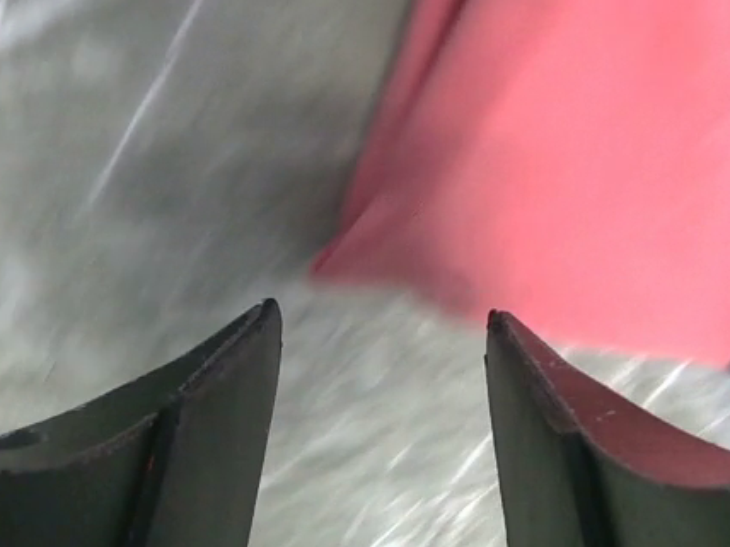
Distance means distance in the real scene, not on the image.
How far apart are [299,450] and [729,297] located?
17.8 cm

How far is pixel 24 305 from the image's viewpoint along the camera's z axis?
15.0 centimetres

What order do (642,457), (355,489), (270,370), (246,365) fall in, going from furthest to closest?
(355,489) > (270,370) > (246,365) > (642,457)

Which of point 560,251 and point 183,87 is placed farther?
point 560,251

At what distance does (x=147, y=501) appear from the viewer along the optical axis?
7.9cm

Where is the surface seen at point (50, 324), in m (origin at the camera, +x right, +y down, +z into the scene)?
(-0.071, 0.011, 0.155)

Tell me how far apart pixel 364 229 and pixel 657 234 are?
111 millimetres

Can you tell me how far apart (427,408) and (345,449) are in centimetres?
3.1

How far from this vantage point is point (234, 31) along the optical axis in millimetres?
138

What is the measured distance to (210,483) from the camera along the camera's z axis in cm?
10.1

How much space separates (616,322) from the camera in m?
0.242

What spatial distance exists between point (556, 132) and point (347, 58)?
66 mm

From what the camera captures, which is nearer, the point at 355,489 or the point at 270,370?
the point at 270,370

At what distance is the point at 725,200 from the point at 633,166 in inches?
2.06

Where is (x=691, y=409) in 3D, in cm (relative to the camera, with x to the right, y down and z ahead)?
(16.2, 6.8, 32.2)

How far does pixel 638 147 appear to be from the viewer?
0.197 meters

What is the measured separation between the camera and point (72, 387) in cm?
16.6

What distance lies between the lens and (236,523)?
11.7 cm

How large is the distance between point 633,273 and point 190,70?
0.540 feet

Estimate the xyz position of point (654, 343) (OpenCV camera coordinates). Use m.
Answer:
(0.114, 0.028, 0.257)

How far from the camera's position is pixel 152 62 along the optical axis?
135 mm

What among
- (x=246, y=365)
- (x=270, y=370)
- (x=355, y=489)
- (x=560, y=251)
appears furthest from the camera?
(x=355, y=489)

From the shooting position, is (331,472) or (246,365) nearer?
(246,365)
